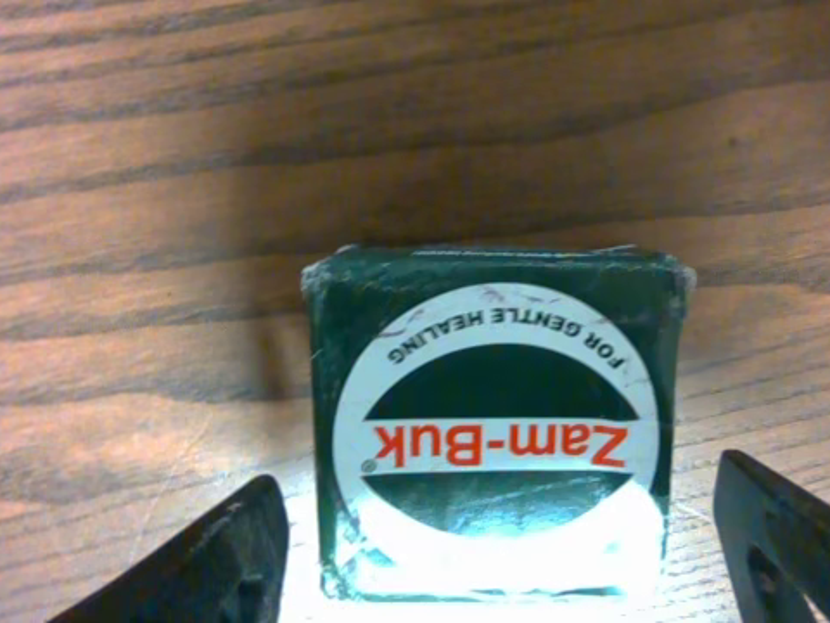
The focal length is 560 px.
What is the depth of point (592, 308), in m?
0.091
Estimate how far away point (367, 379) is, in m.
0.091
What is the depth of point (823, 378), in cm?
12.5
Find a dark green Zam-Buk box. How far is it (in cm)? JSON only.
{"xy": [495, 353], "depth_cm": 9.2}
